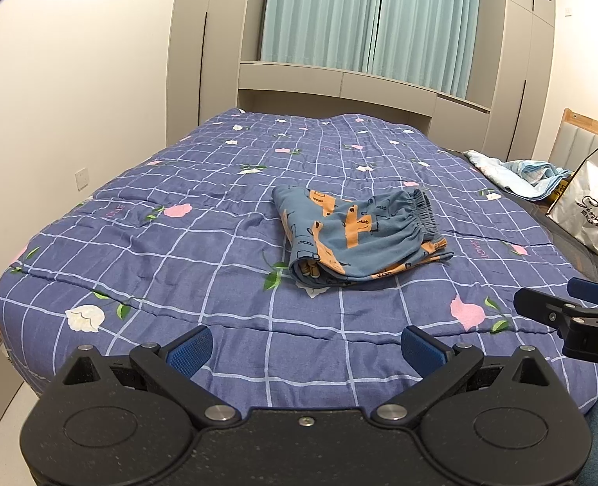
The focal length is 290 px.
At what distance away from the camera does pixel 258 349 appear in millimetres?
227

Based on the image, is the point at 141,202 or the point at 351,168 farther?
the point at 351,168

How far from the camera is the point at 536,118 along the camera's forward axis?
5.290 feet

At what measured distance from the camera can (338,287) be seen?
0.305 m

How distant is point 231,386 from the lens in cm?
19.4

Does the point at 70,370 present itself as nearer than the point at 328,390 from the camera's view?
Yes

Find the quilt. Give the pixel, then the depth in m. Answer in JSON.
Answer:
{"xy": [186, 246], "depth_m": 0.337}

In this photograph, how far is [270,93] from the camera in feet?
6.273

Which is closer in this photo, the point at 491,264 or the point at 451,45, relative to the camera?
the point at 491,264

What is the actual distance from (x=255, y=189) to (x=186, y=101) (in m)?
1.754

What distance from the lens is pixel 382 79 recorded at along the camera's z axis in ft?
5.511

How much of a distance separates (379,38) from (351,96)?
726 mm

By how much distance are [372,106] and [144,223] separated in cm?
189.4

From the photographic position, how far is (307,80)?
1725mm

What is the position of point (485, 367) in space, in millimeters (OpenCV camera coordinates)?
(61, 40, 75)

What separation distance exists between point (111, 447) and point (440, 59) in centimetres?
271.7

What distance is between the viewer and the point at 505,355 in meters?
0.214

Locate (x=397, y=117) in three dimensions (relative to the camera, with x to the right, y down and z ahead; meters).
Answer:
(0.700, -0.908, 1.892)
